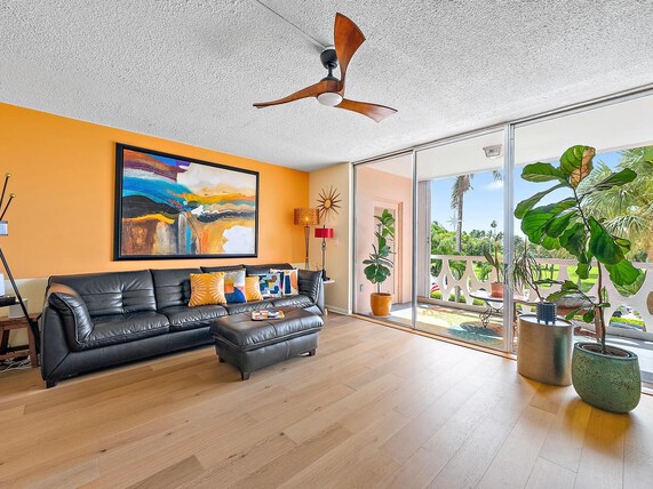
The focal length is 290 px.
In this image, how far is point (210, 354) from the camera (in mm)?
3057

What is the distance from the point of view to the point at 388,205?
558 centimetres

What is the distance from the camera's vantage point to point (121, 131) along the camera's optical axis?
3.44 metres

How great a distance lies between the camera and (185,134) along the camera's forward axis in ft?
11.8

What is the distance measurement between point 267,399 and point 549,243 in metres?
2.64

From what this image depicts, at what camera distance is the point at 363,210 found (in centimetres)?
512

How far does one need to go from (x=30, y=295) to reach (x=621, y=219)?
667cm

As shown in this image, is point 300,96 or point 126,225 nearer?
point 300,96

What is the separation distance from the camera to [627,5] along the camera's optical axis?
165 cm

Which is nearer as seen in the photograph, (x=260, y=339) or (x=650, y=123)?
(x=260, y=339)

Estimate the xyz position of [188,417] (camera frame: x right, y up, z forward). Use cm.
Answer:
(-96, -120, 196)

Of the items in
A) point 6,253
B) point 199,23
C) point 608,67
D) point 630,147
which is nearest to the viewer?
point 199,23

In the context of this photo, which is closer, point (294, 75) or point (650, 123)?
point (294, 75)

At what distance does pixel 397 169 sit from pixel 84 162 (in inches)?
185

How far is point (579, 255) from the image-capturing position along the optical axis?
2.30 metres

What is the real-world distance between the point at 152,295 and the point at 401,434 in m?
3.01

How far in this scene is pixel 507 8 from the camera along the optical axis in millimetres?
1668

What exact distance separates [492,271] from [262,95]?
4361 millimetres

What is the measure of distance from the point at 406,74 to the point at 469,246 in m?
3.65

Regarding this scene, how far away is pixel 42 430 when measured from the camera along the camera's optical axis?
1.79m

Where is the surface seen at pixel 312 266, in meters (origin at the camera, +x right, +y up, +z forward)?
(-0.27, -0.43, 5.50)

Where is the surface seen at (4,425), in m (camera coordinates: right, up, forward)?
(-2.11, -1.18, 1.81)

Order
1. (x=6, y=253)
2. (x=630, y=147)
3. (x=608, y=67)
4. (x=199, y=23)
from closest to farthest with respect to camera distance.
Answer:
(x=199, y=23) < (x=608, y=67) < (x=6, y=253) < (x=630, y=147)
